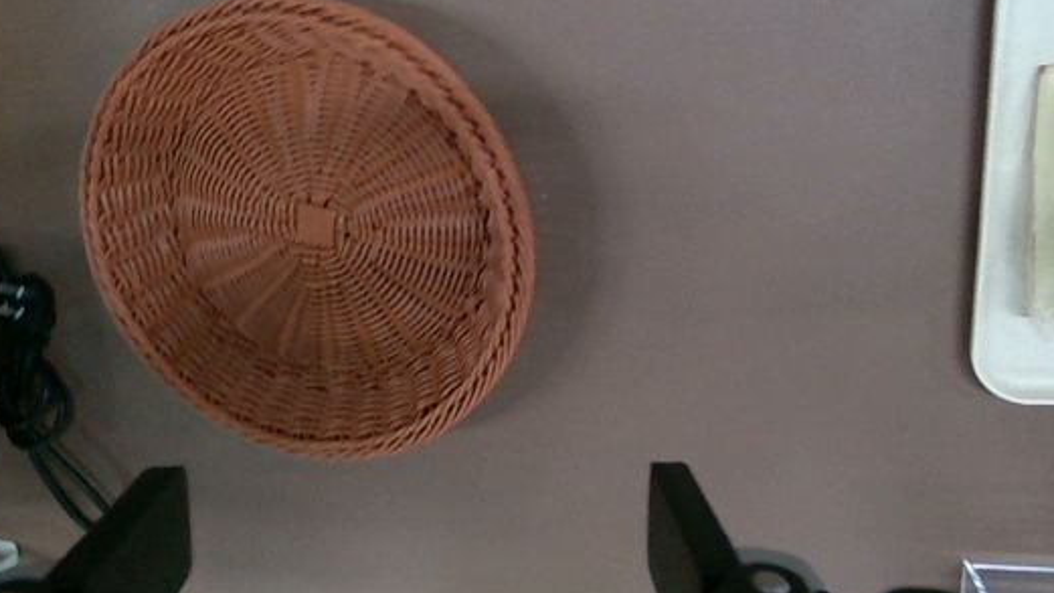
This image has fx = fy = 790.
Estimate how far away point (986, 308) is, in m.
0.460
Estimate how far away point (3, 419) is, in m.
0.590
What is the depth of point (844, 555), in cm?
52.5
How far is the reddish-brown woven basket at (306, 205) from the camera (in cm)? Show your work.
Physical size ~ 28.6 cm
Opposite edges: (135, 52), (480, 397)
Size in pixels = sqrt((480 - 135)**2 + (397 - 52)**2) = 488 px
Distance from the camera = focal length * physical size / size in pixels = 790 * 28.6 / 488 = 46.3 cm
